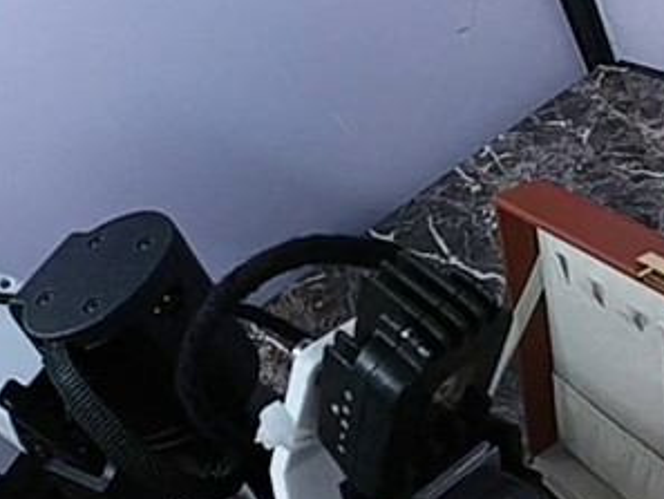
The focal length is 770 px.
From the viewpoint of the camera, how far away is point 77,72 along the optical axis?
718mm

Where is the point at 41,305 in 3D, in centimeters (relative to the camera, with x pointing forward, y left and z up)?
(23.0, 9.2, -1.8)

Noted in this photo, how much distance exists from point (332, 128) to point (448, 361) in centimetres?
70.4

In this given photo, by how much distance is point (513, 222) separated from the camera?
355 millimetres

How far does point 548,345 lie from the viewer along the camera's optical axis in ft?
1.29

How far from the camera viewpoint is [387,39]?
820 mm

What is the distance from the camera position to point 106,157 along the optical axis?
0.76 metres

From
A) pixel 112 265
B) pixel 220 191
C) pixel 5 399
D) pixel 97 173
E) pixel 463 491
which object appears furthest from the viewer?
pixel 220 191

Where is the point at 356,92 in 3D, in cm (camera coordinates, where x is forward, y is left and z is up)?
(83.1, -2.6, 17.2)

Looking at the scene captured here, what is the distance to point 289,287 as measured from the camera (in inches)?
32.26

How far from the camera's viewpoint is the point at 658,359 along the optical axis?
0.30 m

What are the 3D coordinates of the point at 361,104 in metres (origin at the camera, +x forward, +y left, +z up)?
(0.836, -0.031, 0.160)

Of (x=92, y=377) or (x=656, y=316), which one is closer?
(x=92, y=377)

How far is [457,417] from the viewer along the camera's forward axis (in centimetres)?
18.2

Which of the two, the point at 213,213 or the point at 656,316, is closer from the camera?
the point at 656,316

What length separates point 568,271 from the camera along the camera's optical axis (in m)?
0.35

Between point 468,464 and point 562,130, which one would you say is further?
point 562,130

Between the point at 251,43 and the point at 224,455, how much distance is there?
1.982 ft

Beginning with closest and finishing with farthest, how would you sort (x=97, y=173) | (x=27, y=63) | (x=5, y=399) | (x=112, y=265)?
(x=112, y=265), (x=5, y=399), (x=27, y=63), (x=97, y=173)

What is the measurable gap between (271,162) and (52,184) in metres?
0.23

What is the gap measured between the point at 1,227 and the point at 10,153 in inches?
3.07

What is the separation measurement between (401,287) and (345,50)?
69.3cm

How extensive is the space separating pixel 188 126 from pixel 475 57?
0.34 meters
